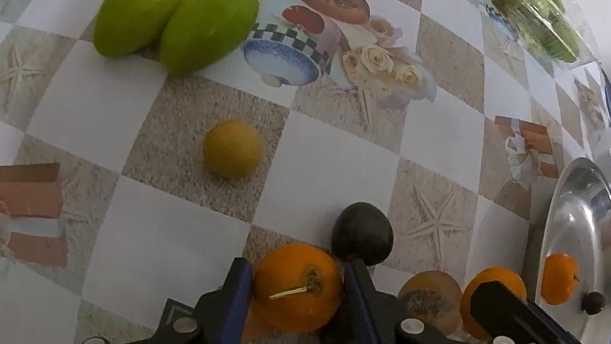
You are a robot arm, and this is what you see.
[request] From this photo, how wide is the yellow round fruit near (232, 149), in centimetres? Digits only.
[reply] 2.7
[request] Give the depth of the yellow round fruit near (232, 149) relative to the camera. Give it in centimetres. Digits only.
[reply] 12.6
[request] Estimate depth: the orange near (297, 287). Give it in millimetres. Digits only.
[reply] 111
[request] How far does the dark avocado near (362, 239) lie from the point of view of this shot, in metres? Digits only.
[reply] 0.132
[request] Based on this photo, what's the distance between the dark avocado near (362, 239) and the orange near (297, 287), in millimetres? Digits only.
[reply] 38
